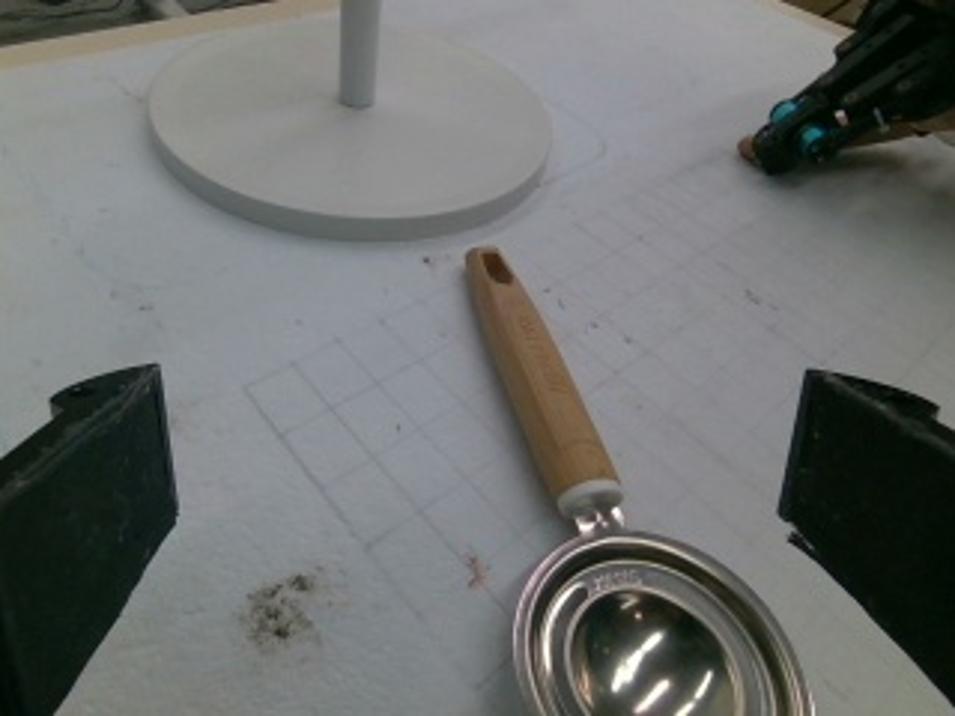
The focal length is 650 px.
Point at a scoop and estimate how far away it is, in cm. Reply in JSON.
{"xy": [646, 633], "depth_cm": 17.1}
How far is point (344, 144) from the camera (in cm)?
31.4
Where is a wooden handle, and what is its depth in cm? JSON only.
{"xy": [571, 457], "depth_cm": 19.5}
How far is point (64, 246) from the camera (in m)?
0.260
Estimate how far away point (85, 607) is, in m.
0.070
